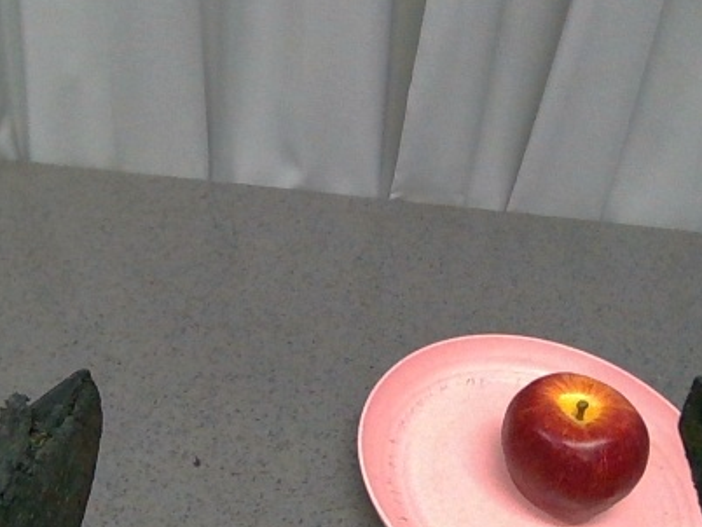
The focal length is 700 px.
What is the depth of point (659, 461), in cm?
45.0
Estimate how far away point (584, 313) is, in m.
0.607
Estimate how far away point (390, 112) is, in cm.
72.2
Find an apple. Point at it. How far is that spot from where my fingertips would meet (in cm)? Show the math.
Where the fingertips would meet: at (390, 397), depth ≈ 10.2 cm
Apple: at (575, 442), depth ≈ 38.3 cm
Forward = object depth − fingertip depth = 38.3 − 10.2 = 28.1 cm
Right of the fingertips ≈ 13.0 cm
Down from the fingertips ≈ 7.6 cm
Straight-line distance = √(forward² + right² + down²) = √(28.1² + 13.0² + 7.6²) = 31.9 cm
